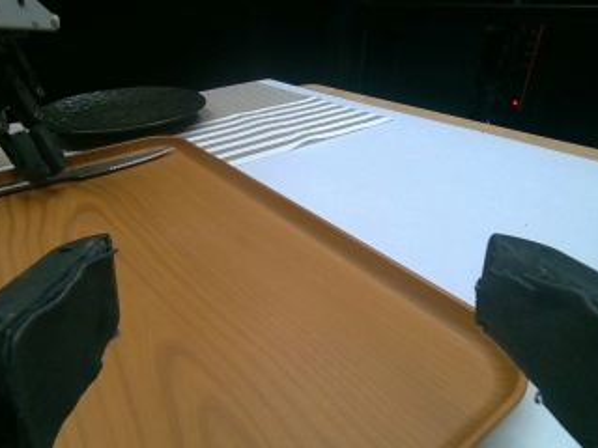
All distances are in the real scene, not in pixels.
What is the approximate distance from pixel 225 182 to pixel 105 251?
0.883 feet

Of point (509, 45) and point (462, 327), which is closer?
point (462, 327)

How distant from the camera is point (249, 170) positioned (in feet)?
1.217

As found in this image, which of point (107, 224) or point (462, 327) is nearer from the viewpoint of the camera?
point (462, 327)

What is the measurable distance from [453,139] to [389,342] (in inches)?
12.74

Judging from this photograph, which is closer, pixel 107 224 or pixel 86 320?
pixel 86 320

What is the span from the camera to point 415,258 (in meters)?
0.259

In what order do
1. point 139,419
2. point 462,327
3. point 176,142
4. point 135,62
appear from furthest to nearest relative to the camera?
point 135,62, point 176,142, point 462,327, point 139,419

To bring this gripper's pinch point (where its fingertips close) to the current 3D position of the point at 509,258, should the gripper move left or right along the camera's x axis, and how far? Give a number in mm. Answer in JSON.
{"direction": "right", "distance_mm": 44}

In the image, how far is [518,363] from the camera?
0.085 meters

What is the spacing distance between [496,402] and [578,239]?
0.554 feet

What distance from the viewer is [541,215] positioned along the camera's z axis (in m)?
0.310

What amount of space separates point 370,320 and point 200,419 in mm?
94

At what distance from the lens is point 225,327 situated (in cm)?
19.8

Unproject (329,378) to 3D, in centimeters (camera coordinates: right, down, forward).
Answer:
(1.3, 6.6, 17.6)

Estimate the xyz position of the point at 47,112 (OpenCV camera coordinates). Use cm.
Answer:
(-32.4, -14.4, 49.4)

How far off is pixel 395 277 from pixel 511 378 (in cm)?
7.2

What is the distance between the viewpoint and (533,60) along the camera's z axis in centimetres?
118.4

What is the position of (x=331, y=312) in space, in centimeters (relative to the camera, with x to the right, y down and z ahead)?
(1.6, 4.5, 21.1)

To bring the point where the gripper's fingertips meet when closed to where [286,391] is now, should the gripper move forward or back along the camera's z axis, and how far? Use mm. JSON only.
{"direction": "forward", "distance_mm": 56}

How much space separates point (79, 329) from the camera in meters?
0.067

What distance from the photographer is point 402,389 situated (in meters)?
0.172

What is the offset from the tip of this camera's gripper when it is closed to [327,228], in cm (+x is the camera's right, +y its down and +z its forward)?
(1.9, -0.3, 15.1)

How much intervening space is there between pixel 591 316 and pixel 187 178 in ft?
1.043

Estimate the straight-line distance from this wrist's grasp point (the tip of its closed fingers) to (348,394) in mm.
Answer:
88

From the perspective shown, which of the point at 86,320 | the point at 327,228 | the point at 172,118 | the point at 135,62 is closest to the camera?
the point at 86,320

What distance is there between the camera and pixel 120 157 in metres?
0.386
